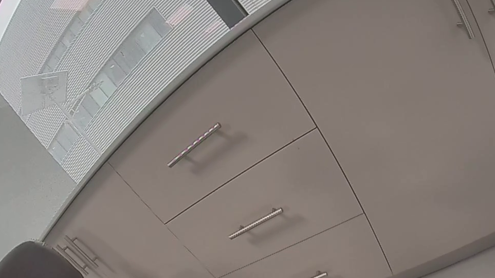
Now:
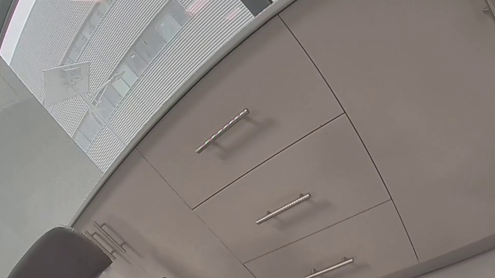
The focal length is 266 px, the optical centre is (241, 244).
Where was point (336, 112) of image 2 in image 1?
[309, 126]
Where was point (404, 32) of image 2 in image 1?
[377, 47]
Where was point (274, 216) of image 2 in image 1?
[247, 230]
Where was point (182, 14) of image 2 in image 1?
[162, 25]
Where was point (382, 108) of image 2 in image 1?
[354, 123]
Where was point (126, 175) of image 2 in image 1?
[98, 188]
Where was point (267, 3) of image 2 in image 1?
[242, 16]
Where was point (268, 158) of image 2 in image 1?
[241, 172]
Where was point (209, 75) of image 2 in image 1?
[182, 89]
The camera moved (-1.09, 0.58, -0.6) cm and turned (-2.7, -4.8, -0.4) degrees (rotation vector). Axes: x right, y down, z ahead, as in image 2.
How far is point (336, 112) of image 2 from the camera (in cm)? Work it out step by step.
Same point in image 1: (309, 126)
Lens distortion: too large to triangulate
Depth ≈ 46.3 cm
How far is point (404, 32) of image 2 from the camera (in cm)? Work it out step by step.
Same point in image 1: (377, 47)
Lens distortion: too large to triangulate
Depth ≈ 33.4 cm
